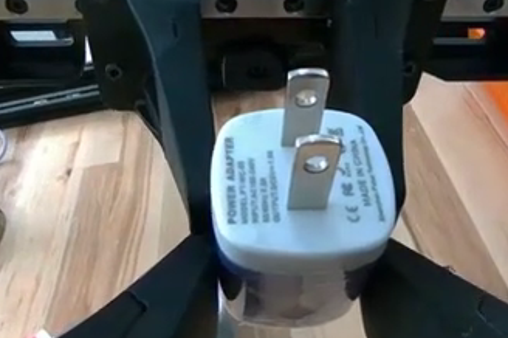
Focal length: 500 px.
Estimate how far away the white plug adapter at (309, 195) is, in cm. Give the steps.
Actual size ≈ 2.8 cm
Edges: (213, 210), (392, 184)
Size in pixels = √((392 - 213)² + (210 - 184)²) = 181 px
Distance from the camera = focal length × actual size / size in pixels = 500 × 2.8 / 181 = 7.7 cm
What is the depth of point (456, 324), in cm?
6.7
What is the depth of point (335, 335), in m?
0.297
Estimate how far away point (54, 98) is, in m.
0.537
